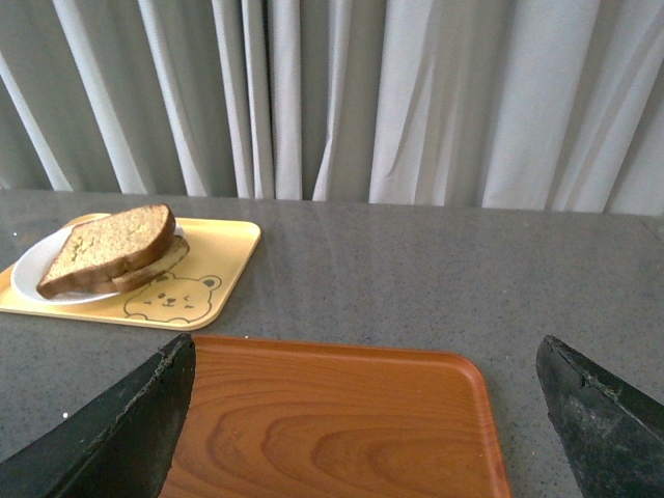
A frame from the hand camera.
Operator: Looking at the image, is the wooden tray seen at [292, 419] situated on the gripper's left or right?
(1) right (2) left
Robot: 2
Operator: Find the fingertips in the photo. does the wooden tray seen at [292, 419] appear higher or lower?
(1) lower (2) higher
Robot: 1
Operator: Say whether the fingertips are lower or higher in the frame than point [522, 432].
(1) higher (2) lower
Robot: 1
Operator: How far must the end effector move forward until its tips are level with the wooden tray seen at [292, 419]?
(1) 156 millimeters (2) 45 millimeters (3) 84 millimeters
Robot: 1
